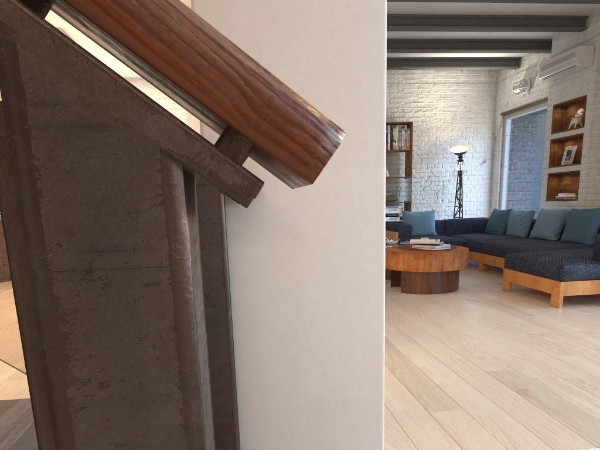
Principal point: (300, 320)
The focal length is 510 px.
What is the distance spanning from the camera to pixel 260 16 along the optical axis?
1.16 m

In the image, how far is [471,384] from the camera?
2785mm

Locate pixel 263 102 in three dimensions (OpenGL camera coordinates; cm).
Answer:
(-2, 11, -27)

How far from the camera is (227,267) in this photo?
3.87 feet

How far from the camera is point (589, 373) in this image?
2.89m

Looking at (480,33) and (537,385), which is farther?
(480,33)

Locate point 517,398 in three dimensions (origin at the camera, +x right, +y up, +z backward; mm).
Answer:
(1096, -392, -2573)

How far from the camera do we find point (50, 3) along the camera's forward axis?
0.30 meters

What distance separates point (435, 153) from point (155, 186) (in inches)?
363

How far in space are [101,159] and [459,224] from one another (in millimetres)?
8285

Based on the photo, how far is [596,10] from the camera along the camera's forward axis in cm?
591

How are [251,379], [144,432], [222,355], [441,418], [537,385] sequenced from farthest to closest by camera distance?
[537,385]
[441,418]
[251,379]
[222,355]
[144,432]

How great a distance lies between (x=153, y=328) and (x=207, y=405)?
9cm

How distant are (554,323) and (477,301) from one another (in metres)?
0.99

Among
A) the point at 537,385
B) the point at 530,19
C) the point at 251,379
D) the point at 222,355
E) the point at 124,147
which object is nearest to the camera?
the point at 124,147

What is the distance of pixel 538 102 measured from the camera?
7413mm

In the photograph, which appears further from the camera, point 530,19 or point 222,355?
point 530,19

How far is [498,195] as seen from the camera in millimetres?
8786

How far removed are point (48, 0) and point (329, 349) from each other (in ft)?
3.64

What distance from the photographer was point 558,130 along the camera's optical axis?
692 centimetres

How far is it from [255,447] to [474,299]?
415 cm

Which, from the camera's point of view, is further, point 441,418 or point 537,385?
point 537,385

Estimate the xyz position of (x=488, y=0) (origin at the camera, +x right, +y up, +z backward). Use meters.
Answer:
(1.89, 3.21, -5.13)
